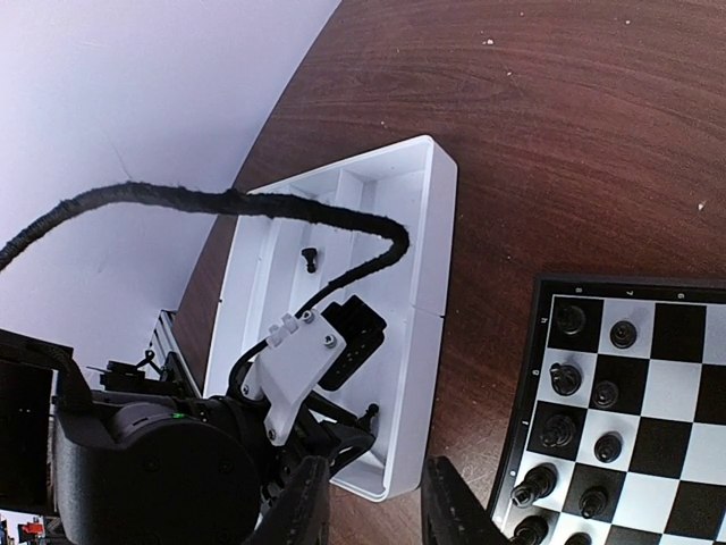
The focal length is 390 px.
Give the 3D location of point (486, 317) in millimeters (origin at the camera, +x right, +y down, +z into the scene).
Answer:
(81, 33, 259)

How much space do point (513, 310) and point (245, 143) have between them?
53.9 centimetres

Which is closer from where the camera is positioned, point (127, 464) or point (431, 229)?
point (127, 464)

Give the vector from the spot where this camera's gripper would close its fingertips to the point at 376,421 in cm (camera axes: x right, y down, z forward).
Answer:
(0.4, 6.5, 19.6)

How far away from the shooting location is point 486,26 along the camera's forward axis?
1.091 feet

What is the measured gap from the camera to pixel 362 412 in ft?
0.982

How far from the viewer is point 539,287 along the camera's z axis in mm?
223

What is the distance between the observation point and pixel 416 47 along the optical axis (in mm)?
391

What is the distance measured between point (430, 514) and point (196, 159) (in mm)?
633

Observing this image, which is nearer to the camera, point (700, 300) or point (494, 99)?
point (700, 300)

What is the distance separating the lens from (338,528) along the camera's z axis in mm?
281

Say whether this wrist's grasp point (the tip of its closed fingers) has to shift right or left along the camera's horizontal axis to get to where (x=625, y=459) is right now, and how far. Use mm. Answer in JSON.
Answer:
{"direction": "right", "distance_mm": 137}

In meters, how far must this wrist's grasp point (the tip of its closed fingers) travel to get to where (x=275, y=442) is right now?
0.126

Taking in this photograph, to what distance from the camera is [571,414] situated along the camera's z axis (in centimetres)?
18.8

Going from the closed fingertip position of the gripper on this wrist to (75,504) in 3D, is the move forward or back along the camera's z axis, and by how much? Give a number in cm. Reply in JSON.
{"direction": "back", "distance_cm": 1.8}

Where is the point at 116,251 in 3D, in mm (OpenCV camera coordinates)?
(-427, -31, 555)

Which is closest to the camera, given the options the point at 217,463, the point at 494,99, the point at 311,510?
the point at 311,510

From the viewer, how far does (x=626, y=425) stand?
0.541ft

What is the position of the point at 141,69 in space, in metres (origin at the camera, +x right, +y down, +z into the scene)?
(-0.349, -0.306, 0.463)

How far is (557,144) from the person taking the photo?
254 millimetres

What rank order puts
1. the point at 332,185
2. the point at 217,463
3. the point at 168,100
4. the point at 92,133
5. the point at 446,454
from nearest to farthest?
the point at 217,463 < the point at 446,454 < the point at 332,185 < the point at 92,133 < the point at 168,100

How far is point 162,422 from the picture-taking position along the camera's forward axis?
0.336 ft

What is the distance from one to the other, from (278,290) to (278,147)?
24.1 cm

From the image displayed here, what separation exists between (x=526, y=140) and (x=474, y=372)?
18.1cm

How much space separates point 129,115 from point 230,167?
0.657 feet

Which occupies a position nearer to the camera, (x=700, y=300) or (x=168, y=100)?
(x=700, y=300)

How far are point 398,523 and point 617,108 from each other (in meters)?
0.353
